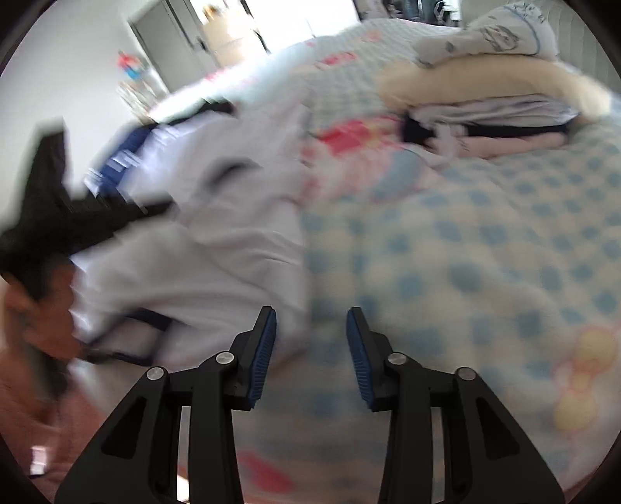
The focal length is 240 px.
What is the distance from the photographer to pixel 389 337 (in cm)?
10.7

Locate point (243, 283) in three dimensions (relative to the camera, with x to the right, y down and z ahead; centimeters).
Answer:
(-4.1, 1.9, 14.7)

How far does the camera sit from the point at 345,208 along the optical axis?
169 mm

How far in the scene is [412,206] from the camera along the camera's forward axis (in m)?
0.145

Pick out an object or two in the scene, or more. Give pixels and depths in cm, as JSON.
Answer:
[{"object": "bed", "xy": [466, 252], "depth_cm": 10.9}]

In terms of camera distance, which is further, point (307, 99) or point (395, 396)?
point (307, 99)

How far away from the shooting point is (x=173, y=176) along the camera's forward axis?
0.338 m

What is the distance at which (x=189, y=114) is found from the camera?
0.527 metres

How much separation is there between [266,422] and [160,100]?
3.162 meters

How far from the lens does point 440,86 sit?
160mm

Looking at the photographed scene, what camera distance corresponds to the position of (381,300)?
119 mm

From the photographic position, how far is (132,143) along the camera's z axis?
43.2cm

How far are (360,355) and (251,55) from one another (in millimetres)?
2318

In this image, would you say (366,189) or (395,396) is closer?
(395,396)

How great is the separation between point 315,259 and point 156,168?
39.9cm

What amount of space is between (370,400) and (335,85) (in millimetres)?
527

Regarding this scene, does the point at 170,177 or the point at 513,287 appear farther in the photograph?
the point at 170,177

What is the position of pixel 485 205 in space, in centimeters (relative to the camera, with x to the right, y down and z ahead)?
(11.2, -3.0, 11.9)
